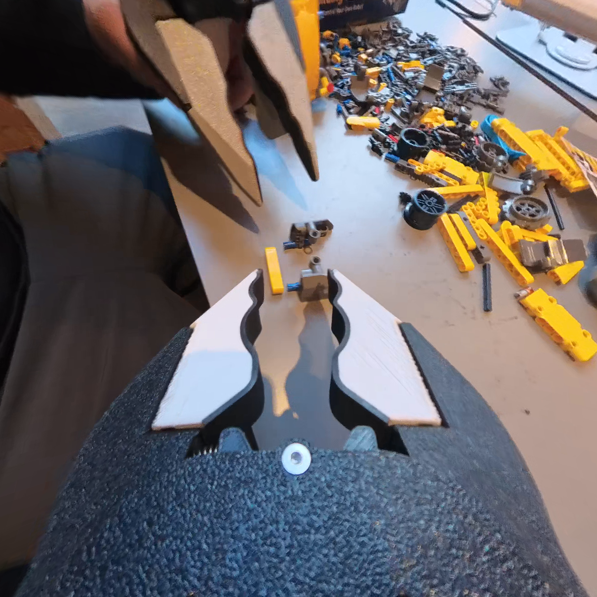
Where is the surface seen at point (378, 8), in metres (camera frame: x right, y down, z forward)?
(0.128, -0.464, 0.400)

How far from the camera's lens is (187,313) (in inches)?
11.06

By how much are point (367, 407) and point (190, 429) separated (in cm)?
4.5

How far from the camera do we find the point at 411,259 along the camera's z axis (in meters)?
0.214

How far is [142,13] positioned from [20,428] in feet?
0.937

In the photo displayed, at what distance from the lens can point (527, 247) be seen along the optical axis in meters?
0.219

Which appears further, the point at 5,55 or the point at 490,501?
the point at 5,55

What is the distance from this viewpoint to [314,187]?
23.8 centimetres

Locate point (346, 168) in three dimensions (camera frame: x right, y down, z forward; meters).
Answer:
(0.049, -0.132, 0.255)

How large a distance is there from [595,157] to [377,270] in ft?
1.208

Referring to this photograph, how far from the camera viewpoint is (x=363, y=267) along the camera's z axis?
0.672ft

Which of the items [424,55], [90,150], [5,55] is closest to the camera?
[5,55]

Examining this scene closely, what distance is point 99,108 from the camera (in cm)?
126.4

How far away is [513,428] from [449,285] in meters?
0.106

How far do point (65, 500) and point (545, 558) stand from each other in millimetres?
87

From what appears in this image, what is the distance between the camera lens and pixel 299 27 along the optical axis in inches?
8.70

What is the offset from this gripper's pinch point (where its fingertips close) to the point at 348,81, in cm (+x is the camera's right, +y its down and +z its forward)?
(6.3, -25.5, 15.9)

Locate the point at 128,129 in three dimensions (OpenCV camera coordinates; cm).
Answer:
(-24.1, -23.9, 35.5)

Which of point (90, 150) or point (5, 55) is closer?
point (5, 55)

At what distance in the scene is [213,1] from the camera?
146 millimetres

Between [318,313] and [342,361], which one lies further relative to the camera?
[318,313]

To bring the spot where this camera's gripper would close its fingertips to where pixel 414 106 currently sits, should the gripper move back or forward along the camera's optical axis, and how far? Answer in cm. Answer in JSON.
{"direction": "forward", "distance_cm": 14.0}

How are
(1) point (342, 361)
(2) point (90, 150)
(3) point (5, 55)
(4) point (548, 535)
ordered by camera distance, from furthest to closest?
1. (2) point (90, 150)
2. (3) point (5, 55)
3. (1) point (342, 361)
4. (4) point (548, 535)

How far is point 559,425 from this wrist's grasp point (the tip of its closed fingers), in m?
0.202

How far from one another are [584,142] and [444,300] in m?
0.363

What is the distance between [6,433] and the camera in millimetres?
188

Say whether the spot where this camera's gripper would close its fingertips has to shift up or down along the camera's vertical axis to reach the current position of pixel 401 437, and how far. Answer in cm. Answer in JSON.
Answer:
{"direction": "down", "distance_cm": 4.7}
